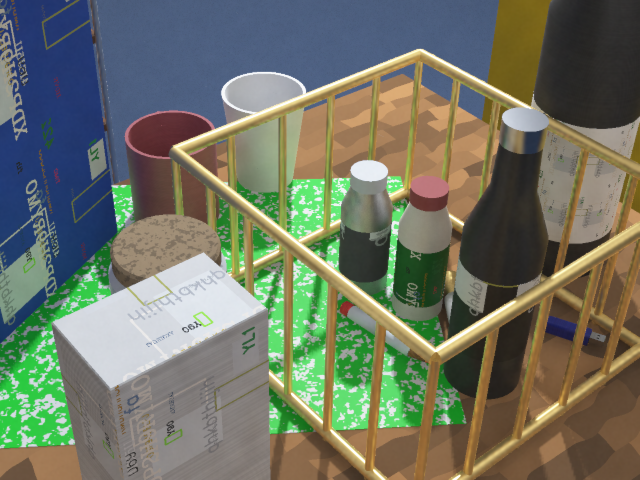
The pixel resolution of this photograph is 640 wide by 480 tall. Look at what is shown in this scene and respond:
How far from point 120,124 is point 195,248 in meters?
1.802

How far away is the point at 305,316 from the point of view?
82.5 centimetres

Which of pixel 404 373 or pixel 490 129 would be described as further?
pixel 490 129

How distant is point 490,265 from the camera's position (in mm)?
677

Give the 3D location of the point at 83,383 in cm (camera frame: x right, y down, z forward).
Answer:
(-13.1, 7.9, 54.5)

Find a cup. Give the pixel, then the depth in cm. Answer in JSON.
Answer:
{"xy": [264, 137], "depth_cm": 91.4}

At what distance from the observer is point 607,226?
2.791ft

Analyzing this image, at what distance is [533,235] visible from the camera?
0.669 metres

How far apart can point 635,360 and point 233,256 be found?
0.338m

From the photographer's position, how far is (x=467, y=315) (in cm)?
71.5

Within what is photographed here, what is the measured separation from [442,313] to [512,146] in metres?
0.233

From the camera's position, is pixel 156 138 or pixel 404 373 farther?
pixel 156 138

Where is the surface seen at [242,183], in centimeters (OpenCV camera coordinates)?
(-7.6, -5.5, 96.8)

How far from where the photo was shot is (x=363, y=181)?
2.565 ft

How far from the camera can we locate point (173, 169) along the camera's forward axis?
0.741 metres

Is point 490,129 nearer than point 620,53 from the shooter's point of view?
No

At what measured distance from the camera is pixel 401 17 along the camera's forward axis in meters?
2.881

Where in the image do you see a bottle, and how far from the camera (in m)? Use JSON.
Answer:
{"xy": [366, 227], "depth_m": 0.801}

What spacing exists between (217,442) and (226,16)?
94.53 inches
